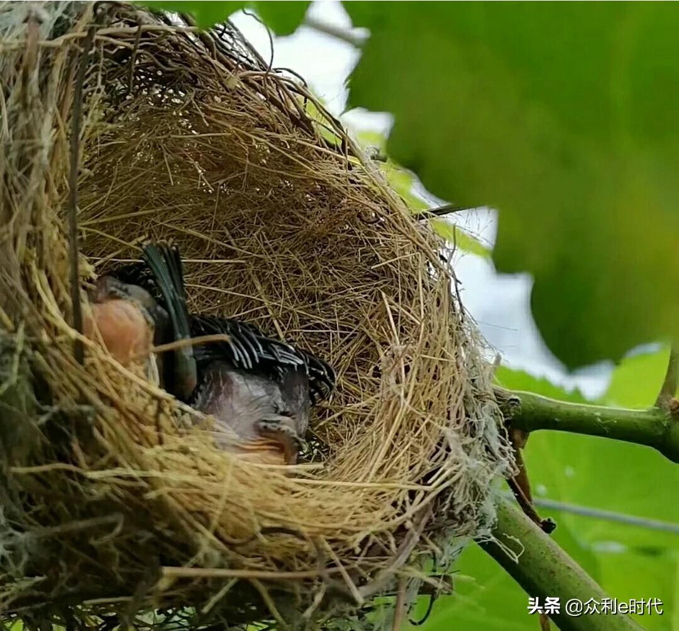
Query: How long is the thin twig seen at x=74, y=195 physically?
Result: Around 0.049 meters long.
Query: Between the thin twig seen at x=74, y=195 and the baby bird with dark feathers seen at x=213, y=369, which is nearer the lens?
Result: Pretty sure it's the thin twig.
